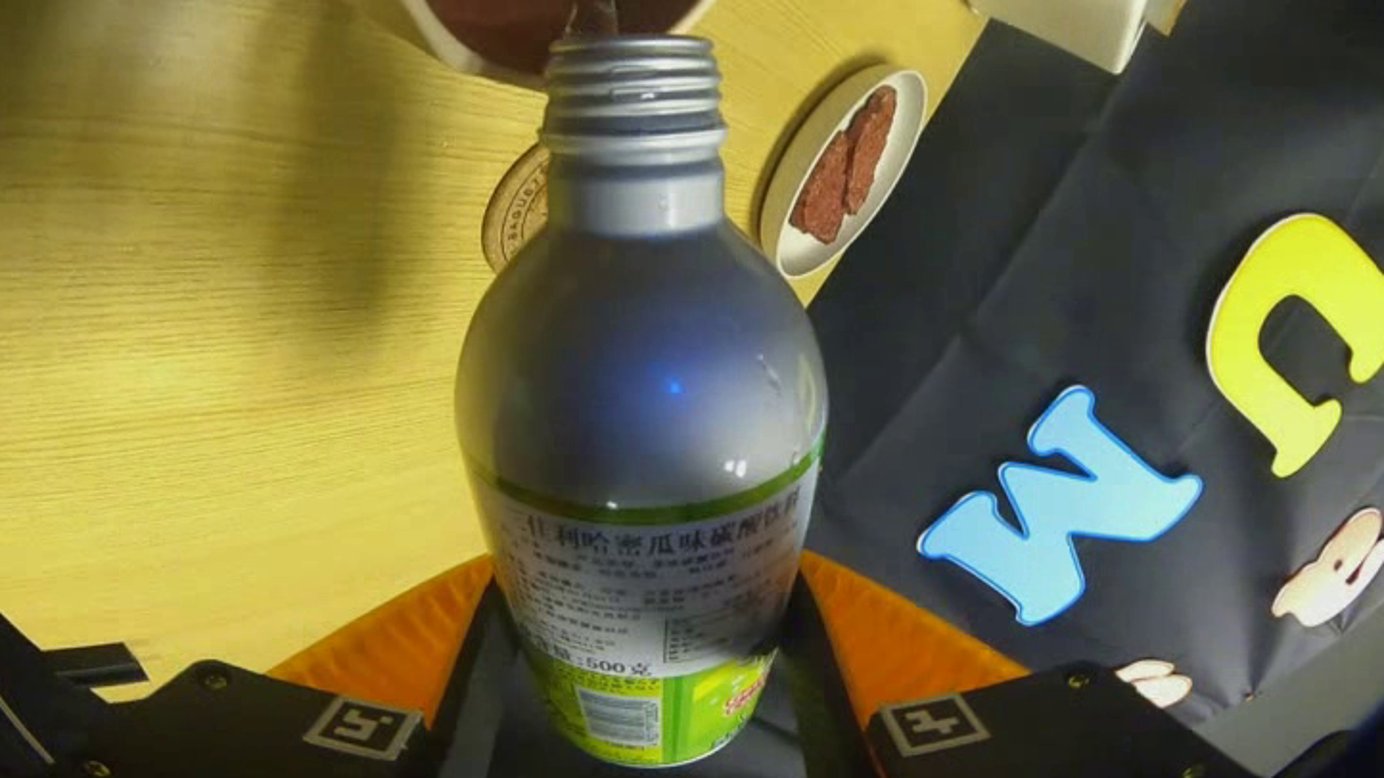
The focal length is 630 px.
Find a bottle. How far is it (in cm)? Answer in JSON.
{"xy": [645, 378], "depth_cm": 8.1}
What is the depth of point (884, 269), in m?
0.71
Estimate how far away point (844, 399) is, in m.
0.76
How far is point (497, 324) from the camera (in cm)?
9.0
